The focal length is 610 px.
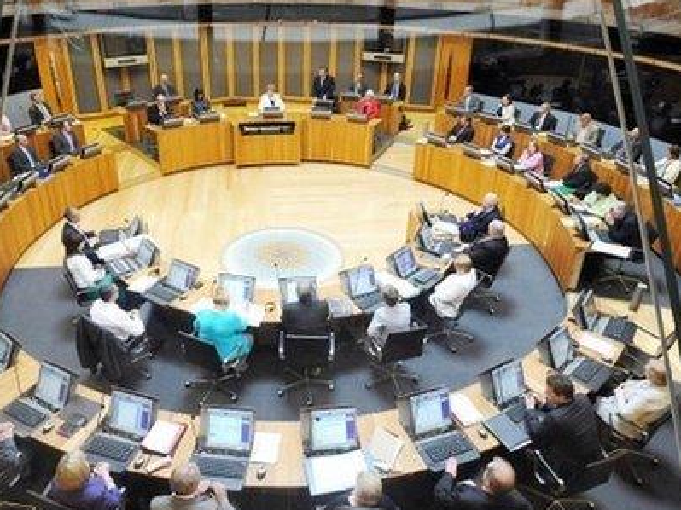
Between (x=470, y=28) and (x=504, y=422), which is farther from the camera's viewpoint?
(x=470, y=28)

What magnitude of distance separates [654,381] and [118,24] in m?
13.7

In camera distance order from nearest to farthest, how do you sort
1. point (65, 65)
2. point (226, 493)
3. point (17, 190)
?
point (226, 493) → point (17, 190) → point (65, 65)

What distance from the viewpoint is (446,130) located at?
14233mm

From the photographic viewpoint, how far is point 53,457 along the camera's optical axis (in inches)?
211

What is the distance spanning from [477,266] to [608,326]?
6.36 feet

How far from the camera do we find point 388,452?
5.10 m

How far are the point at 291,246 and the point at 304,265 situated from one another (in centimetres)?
66

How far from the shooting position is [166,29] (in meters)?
15.6

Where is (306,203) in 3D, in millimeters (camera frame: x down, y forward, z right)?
(-971, 11613, -664)

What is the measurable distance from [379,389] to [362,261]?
2856 mm

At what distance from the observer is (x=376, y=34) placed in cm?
1663

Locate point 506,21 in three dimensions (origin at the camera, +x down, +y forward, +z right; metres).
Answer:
(-5.60, 15.04, 3.94)

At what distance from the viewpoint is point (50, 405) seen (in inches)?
211

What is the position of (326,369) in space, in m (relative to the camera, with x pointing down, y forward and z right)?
(1.39, 7.43, -0.18)

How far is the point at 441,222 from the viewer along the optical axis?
31.9 feet

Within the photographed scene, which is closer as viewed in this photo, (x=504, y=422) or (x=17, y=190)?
(x=504, y=422)

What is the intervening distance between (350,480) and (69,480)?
2131 mm

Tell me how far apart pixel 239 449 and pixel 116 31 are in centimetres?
1319

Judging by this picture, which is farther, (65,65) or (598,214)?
(65,65)

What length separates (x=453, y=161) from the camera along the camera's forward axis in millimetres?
12112

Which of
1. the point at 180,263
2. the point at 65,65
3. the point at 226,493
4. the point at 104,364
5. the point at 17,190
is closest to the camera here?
the point at 226,493

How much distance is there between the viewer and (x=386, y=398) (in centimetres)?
705
